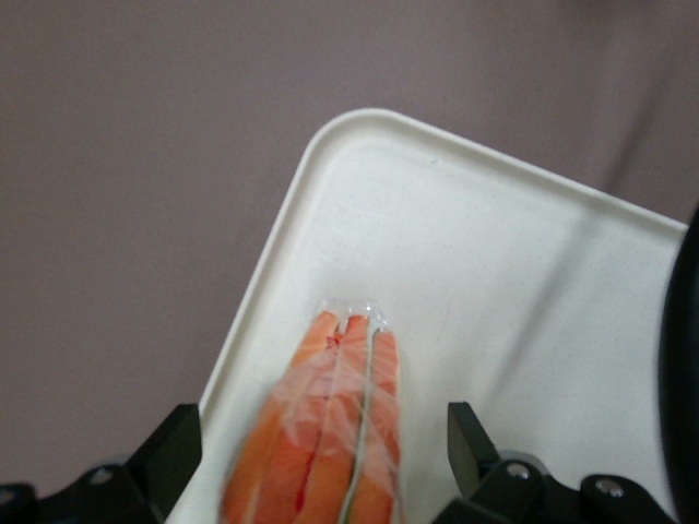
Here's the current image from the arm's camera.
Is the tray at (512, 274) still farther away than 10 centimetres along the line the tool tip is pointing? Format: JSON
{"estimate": false}
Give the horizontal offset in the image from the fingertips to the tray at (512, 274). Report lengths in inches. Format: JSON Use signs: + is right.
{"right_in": 3.4}
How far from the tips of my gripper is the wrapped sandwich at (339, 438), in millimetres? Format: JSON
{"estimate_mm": 12}
